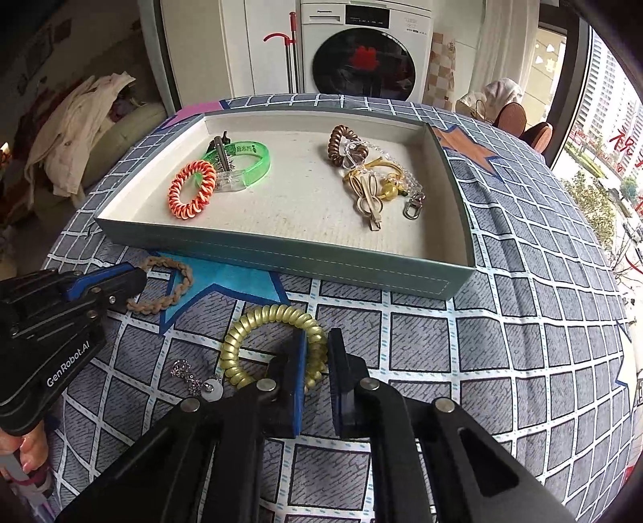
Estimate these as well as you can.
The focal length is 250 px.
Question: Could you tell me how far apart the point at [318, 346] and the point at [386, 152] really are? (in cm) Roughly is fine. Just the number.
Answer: 19

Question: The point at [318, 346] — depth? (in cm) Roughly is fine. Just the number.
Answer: 12

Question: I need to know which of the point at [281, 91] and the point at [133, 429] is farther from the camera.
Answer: point at [281, 91]

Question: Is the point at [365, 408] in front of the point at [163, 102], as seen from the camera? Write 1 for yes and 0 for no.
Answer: 1

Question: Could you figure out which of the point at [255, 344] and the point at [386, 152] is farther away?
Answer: point at [386, 152]

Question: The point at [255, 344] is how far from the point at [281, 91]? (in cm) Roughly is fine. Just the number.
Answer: 132

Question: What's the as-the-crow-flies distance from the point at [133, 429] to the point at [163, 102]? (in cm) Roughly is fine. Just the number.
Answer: 127

